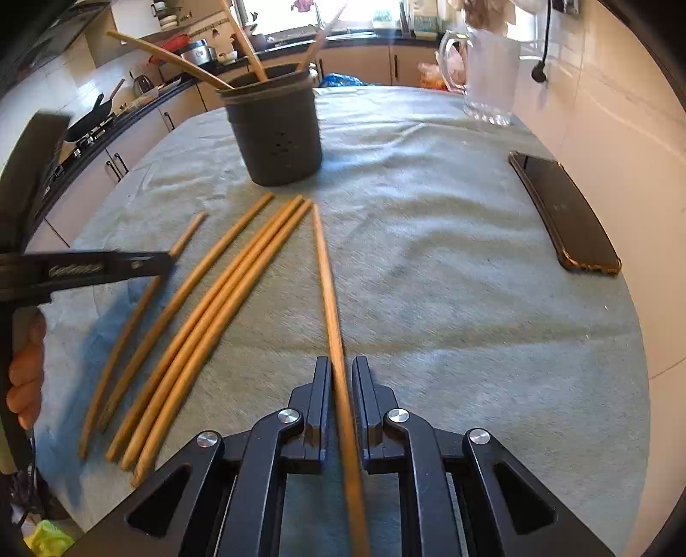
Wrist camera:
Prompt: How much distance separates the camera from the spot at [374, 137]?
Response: Depth: 25.2 centimetres.

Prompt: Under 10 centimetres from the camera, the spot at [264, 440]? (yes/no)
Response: Yes.

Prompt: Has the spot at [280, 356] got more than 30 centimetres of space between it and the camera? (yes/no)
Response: No.

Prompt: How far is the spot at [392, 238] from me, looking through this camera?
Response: The depth is 17.0 centimetres.

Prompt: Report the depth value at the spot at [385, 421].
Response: Roughly 7.6 centimetres.

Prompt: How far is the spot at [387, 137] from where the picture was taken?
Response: Looks like 24.9 centimetres.

